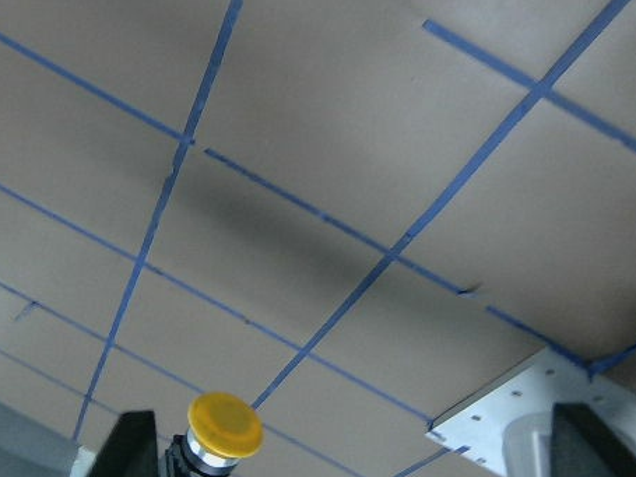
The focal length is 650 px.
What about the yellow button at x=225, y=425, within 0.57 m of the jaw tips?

yes

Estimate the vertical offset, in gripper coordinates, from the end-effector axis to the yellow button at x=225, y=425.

down 0.138 m

